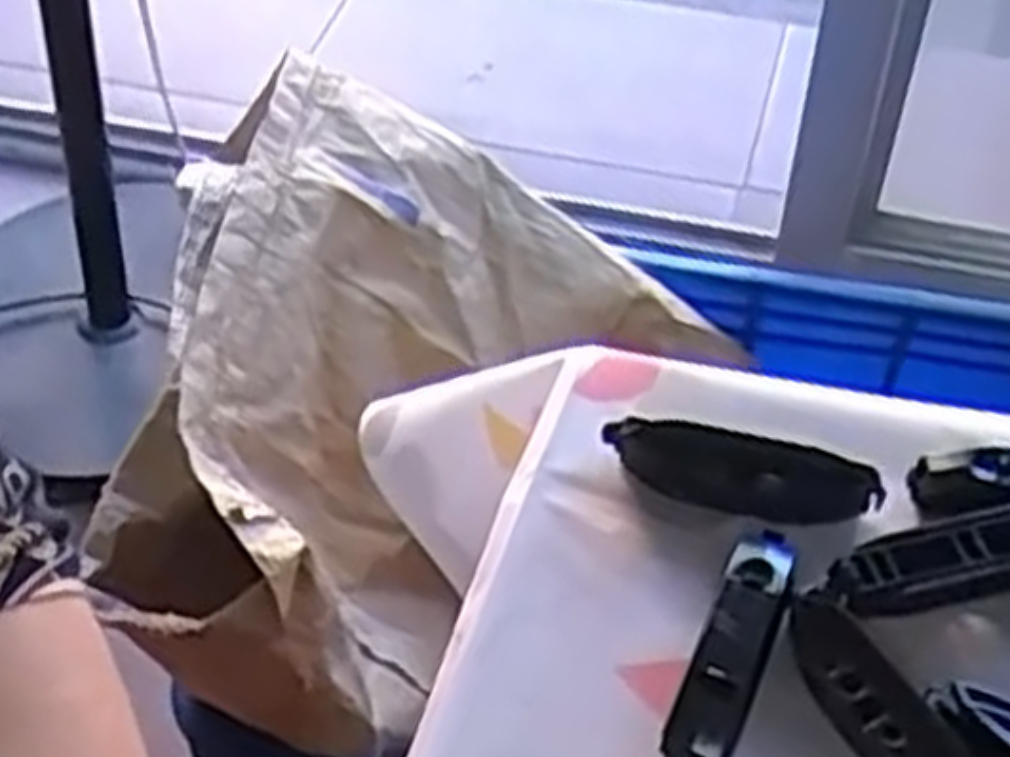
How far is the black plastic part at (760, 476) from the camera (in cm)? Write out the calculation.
Opposite edges: (603, 439), (885, 497)
Physical span ≈ 8.8 cm
Span in pixels = √((885 − 603)² + (497 − 439)²) = 288 px
Focal length ≈ 1470 px
Depth = focal length × physical span ÷ span in pixels = 1470 × 8.8 ÷ 288 = 44.9 cm
